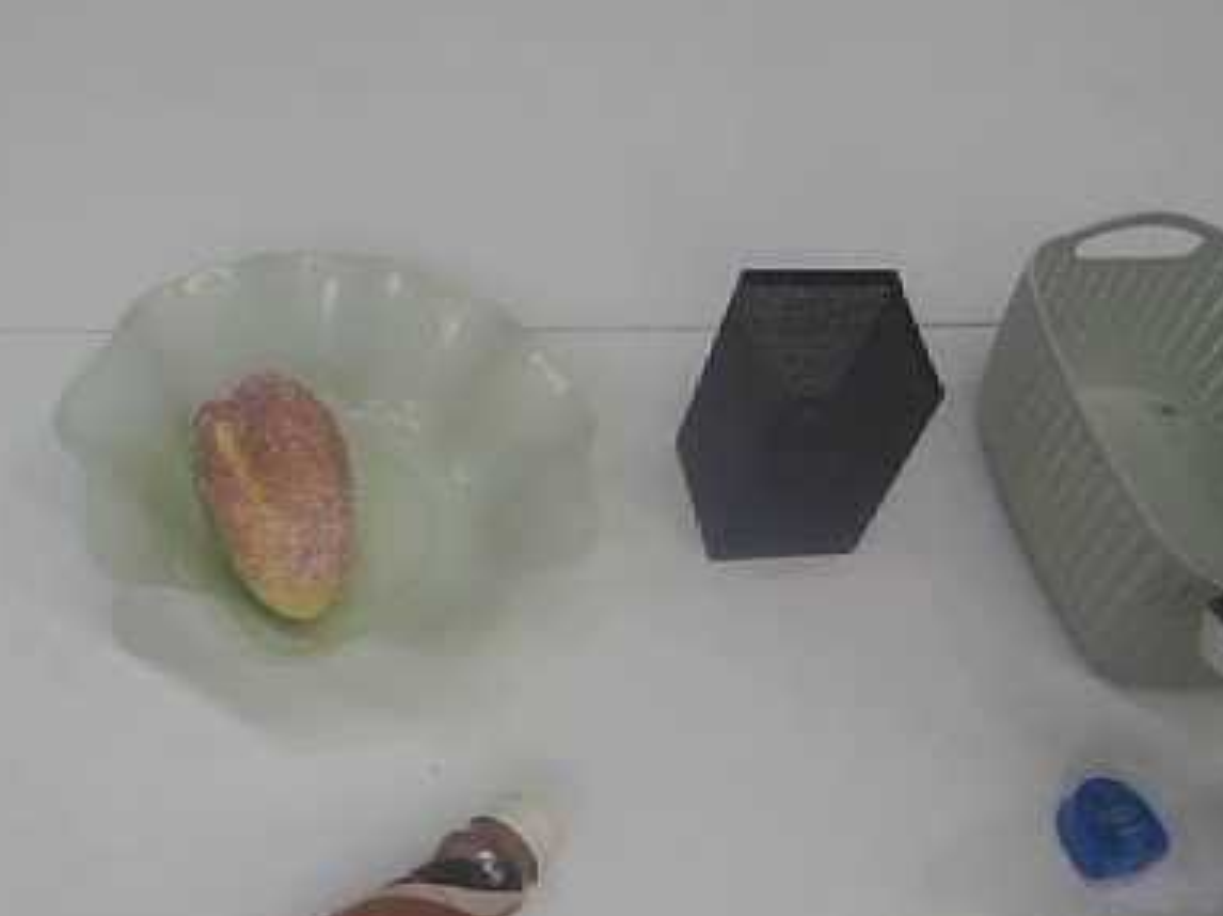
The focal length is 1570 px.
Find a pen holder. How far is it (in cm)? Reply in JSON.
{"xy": [795, 401], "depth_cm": 62.4}
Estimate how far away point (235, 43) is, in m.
0.839
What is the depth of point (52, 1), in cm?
83.2
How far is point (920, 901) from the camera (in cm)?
63.2
